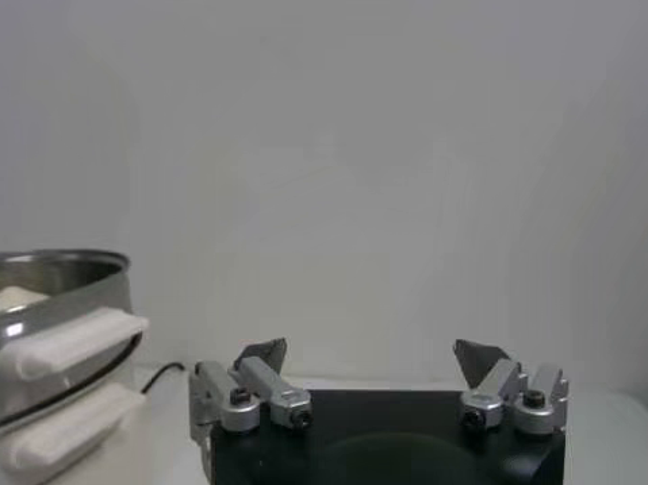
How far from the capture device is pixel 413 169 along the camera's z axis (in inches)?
21.94

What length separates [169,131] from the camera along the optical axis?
63.6 cm

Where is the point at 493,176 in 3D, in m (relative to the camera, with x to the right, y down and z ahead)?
(0.209, -0.082, 0.534)

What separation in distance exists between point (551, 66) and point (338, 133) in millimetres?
263

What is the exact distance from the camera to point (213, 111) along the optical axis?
61.4 cm

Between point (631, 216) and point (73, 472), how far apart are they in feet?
2.005

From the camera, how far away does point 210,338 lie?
2.225ft

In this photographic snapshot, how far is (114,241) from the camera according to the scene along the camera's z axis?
0.691 m

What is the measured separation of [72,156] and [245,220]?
0.943 feet

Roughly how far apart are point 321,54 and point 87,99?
1.159 ft

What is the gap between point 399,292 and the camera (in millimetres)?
593

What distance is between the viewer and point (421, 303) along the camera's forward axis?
23.16 inches

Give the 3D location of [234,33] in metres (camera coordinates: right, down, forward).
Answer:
(-0.116, -0.275, 0.588)

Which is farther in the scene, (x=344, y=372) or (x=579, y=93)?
(x=344, y=372)

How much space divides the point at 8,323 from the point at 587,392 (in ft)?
2.033

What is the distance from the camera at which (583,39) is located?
48.2 cm

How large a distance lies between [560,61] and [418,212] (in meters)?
0.239

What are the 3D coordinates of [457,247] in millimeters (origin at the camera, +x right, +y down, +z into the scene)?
(173, 7, 562)

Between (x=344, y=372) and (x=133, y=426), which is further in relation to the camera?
(x=344, y=372)

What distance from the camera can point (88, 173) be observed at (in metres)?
0.681

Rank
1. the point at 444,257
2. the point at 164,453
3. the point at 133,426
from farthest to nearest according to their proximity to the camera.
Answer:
the point at 444,257 > the point at 164,453 > the point at 133,426

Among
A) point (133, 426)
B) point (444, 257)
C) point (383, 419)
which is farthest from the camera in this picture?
point (444, 257)
